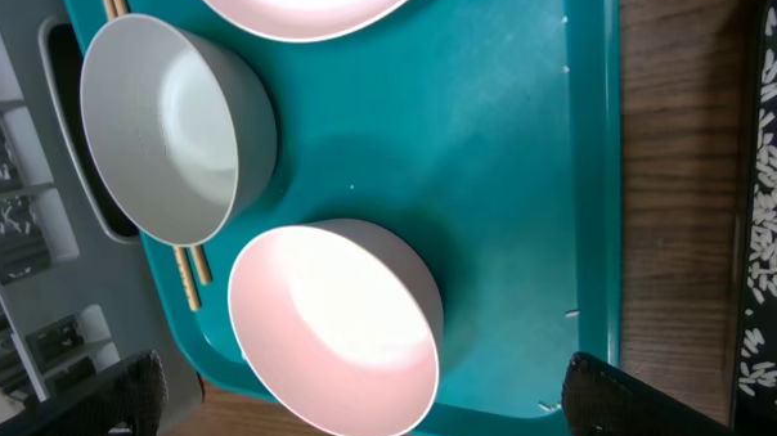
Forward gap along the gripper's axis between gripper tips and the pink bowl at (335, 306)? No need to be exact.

138 mm

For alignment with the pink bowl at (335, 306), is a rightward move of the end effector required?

No

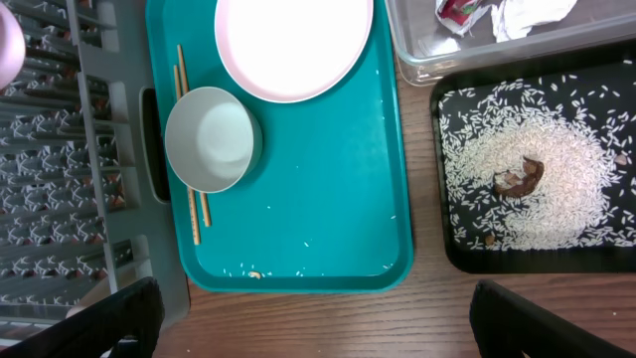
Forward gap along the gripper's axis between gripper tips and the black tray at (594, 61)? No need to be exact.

229 mm

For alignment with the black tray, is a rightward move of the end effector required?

Yes

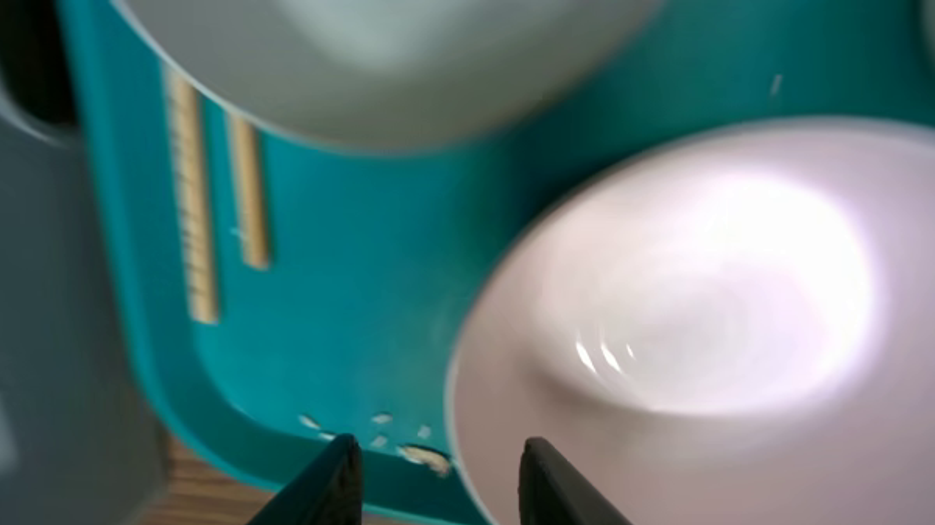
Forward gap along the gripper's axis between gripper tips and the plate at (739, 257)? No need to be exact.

51 mm

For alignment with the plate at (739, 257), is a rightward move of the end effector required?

Yes

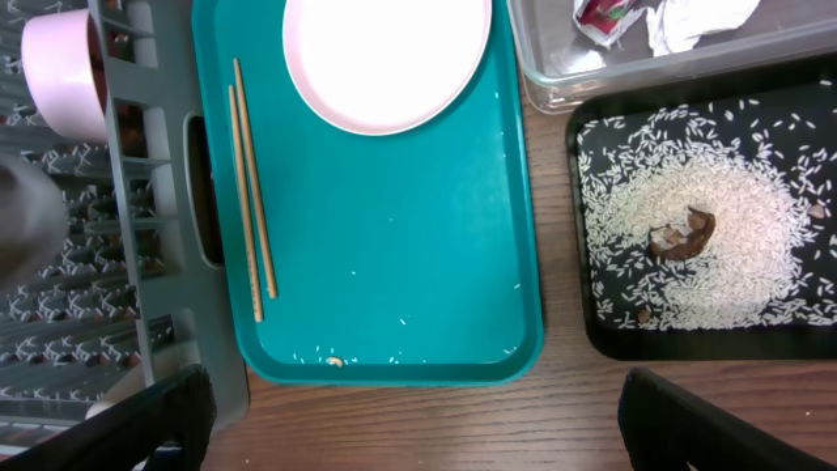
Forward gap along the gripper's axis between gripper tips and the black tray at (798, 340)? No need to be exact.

166 mm

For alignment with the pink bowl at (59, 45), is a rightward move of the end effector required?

No

